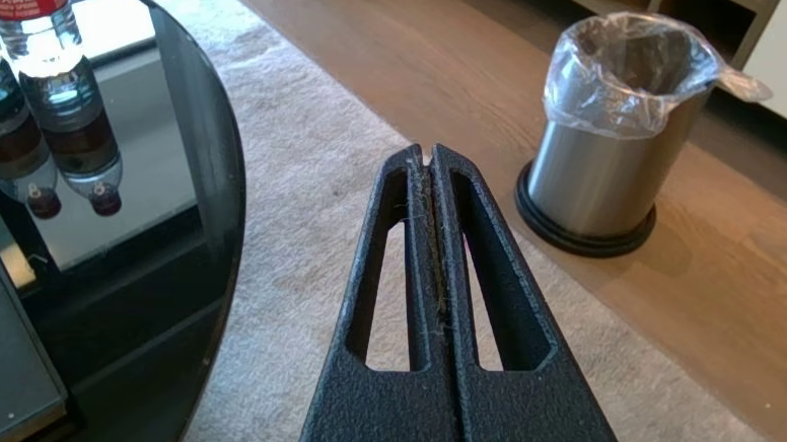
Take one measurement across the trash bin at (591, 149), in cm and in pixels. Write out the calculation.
True span ≈ 36.8 cm
Edges: (528, 222), (696, 30)
Span in pixels = sqrt((696 - 528)^2 + (222 - 30)^2) = 255 px
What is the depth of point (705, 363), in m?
0.916
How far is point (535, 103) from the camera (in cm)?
129.8
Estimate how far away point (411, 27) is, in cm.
146.6
